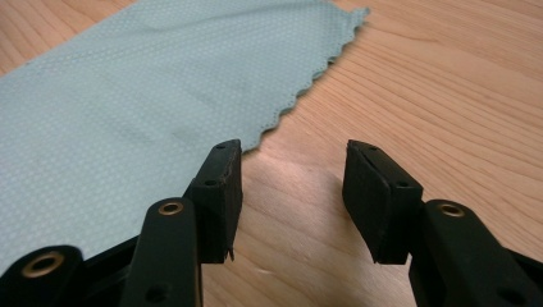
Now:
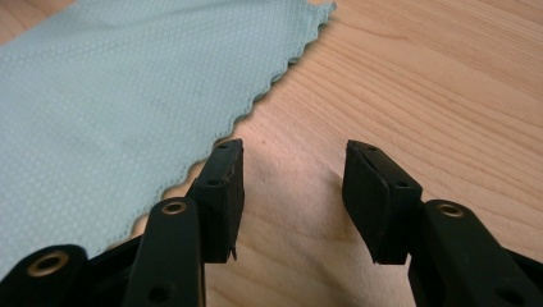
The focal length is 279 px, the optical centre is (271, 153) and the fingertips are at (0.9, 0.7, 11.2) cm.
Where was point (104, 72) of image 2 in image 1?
[151, 70]
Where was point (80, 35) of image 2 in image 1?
[127, 37]
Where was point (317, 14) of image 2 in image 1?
[352, 19]
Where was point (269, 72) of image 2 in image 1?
[309, 70]
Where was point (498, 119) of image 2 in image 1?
[537, 114]
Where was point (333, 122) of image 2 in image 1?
[374, 116]
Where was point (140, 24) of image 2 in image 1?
[183, 28]
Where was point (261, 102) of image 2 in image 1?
[303, 98]
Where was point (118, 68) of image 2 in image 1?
[164, 67]
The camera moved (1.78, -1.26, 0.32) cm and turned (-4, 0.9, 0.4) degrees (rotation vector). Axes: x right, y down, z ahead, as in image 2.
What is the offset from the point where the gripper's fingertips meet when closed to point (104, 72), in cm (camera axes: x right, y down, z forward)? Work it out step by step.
Match in image 1: (151, 70)
Lens distortion: small
Without the rotation = (151, 70) rotated by (4, -0.9, -0.4) degrees = (142, 49)
Shift in x = 142 - 104 = 38 px
Pixels from centre = 142 - 271 = -129 px
Depth = (focal length * move right - pixels from centre * move ahead) / shift = (279 * 1.78 - (-129) * 0.32) / 38 = (496.62 - (-41.28)) / 38 = 537.9 / 38 = 14.2 cm
Right of the camera = (x - centre x) * depth / focal length = (104 - 271) * 14.2 / 279 = -8.5 cm
Down from the camera = (y - centre y) * depth / focal length = (72 - 153) * 14.2 / 279 = -4.1 cm
From the fingertips = (right, down, depth) - fingertips = (-8.5, -4.1, 14.2) - (0.9, 0.7, 11.2) = (-9.4, -4.8, 3.0) cm
Between the fingers? no
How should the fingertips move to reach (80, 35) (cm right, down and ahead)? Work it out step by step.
Match in image 1: (127, 37)
Lens distortion: small
Without the rotation = (127, 37) rotated by (4, -0.9, -0.4) degrees = (116, 13)
Shift in x = 116 - 80 = 36 px
Pixels from centre = 116 - 271 = -155 px
Depth = (focal length * move right - pixels from centre * move ahead) / shift = (279 * 1.78 - (-155) * 0.32) / 36 = (496.62 - (-49.6)) / 36 = 546.22 / 36 = 15.2 cm
Right of the camera = (x - centre x) * depth / focal length = (80 - 271) * 15.2 / 279 = -10.4 cm
Down from the camera = (y - centre y) * depth / focal length = (35 - 153) * 15.2 / 279 = -6.4 cm
From the fingertips = (right, down, depth) - fingertips = (-10.4, -6.4, 15.2) - (0.9, 0.7, 11.2) = (-11.3, -7.1, 4.0) cm
Between the fingers? no
